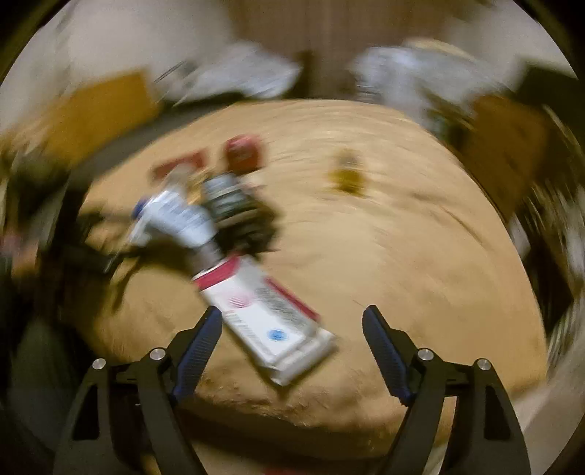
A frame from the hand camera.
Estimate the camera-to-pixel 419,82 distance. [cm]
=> 117.7
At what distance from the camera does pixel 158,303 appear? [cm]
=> 18.6
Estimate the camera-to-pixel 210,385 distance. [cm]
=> 13.1
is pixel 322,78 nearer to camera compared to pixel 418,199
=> no
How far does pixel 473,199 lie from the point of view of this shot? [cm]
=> 29.3
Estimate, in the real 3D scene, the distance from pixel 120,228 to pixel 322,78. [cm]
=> 241.2
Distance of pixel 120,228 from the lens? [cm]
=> 28.3
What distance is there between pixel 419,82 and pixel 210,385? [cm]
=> 202.4
